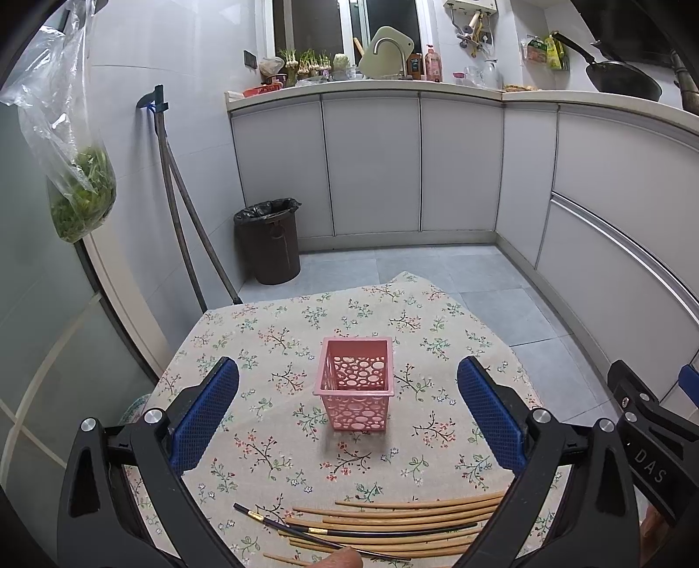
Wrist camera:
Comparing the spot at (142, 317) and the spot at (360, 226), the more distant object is the spot at (360, 226).
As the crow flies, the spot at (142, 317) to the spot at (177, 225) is 11 inches.
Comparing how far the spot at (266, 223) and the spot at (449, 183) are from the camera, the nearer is the spot at (266, 223).
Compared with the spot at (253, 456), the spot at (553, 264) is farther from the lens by 19 inches.
